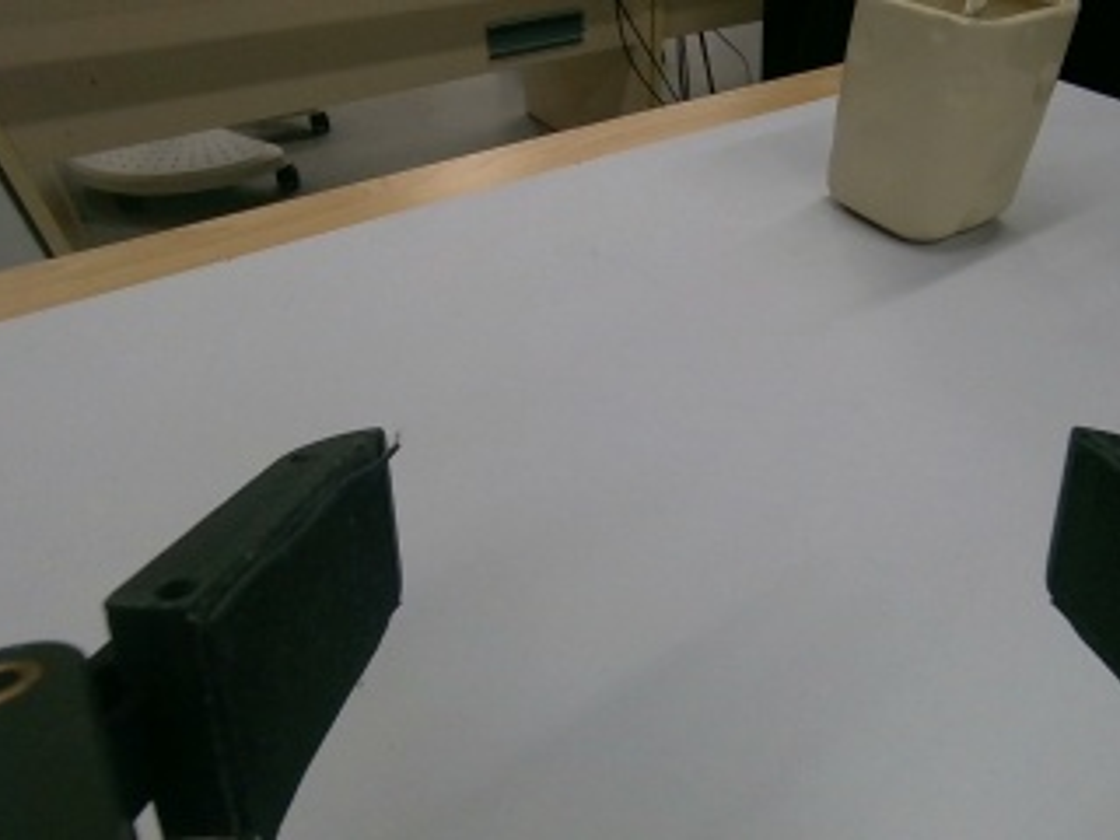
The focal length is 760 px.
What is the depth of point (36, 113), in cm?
111.3
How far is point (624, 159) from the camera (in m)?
0.467
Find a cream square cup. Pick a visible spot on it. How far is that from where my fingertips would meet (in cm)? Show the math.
Where the fingertips would meet: at (710, 469), depth: about 11.4 cm
Cream square cup: at (950, 71), depth: about 33.0 cm
Forward = object depth - fingertip depth = 33.0 - 11.4 = 21.6 cm
Right of the fingertips: about 12.4 cm
Down from the fingertips: about -16.0 cm
Total distance = sqrt(forward^2 + right^2 + down^2) = sqrt(21.6^2 + 12.4^2 + (-16.0)^2) = 29.6 cm
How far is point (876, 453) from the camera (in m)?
0.277
